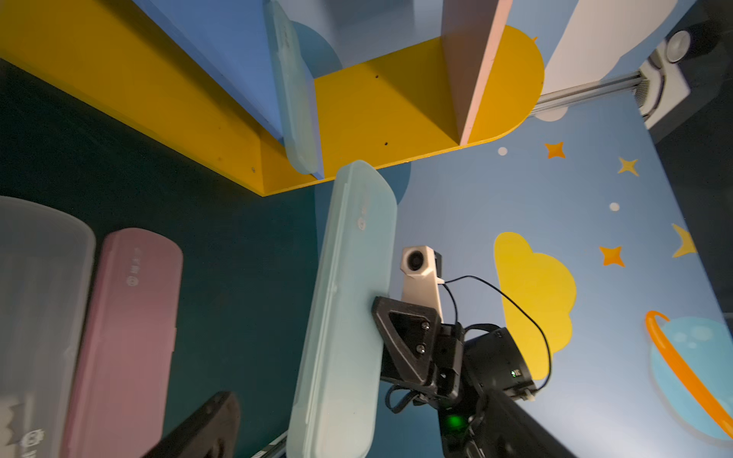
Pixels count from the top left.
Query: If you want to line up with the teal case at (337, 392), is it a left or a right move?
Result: Left
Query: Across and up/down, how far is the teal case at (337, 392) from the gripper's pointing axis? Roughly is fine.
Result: Left 0.02 m / down 0.07 m
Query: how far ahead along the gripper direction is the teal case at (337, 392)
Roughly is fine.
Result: ~0.05 m
